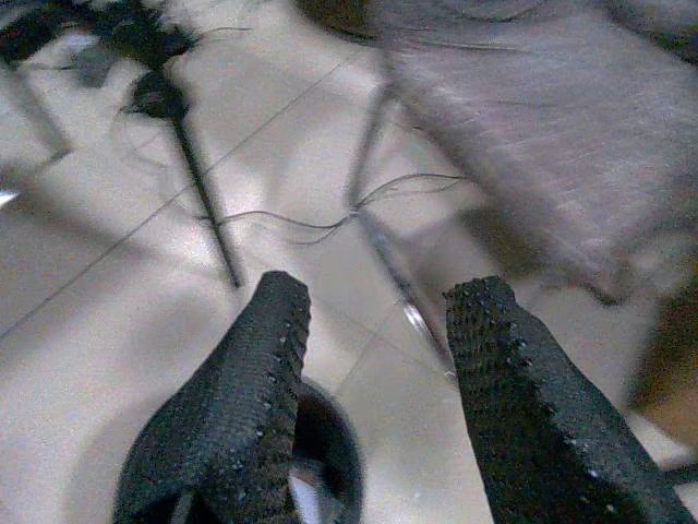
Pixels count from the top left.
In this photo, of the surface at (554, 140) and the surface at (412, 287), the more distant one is the surface at (412, 287).
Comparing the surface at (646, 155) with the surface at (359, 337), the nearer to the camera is the surface at (646, 155).
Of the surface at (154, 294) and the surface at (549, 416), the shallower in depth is the surface at (549, 416).
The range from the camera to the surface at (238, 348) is 0.070 meters.
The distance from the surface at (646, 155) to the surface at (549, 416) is 0.521 meters.
